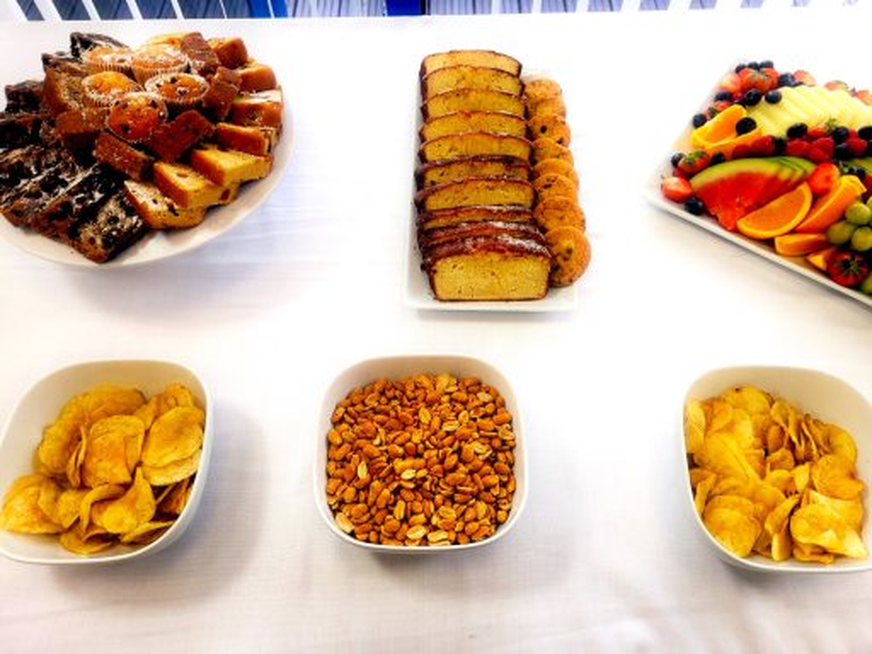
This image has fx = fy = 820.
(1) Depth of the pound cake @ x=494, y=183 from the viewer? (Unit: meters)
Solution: About 0.743 m
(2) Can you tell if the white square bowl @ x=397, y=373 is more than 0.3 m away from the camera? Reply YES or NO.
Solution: YES
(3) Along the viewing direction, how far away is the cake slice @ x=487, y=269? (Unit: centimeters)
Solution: About 70.0 cm
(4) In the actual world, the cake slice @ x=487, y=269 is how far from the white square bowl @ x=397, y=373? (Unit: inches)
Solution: About 5.2 in
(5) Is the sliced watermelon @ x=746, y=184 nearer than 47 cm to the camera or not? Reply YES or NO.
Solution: NO
